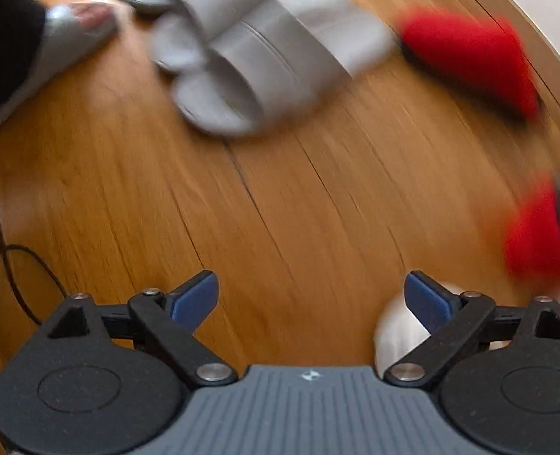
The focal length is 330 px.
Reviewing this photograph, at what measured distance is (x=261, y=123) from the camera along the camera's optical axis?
256 mm

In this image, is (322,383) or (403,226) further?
(403,226)

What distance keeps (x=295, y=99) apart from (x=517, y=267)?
10.06 inches

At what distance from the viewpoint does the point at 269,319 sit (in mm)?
219

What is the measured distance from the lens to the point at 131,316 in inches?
3.39

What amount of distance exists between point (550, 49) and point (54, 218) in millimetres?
708

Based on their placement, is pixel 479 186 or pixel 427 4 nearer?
pixel 479 186

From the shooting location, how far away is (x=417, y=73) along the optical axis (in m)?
0.318

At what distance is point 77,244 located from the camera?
217 millimetres

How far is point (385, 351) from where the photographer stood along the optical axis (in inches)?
8.50

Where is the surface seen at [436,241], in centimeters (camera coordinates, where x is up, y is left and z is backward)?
(-1.2, -13.2, -25.5)

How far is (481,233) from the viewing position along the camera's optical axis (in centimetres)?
26.4

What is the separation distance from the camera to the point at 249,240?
9.24 inches

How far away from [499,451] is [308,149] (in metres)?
0.252

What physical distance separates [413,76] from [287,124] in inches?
6.67

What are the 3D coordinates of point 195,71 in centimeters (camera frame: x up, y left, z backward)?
(13.8, 7.8, -26.2)

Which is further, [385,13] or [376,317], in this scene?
[385,13]
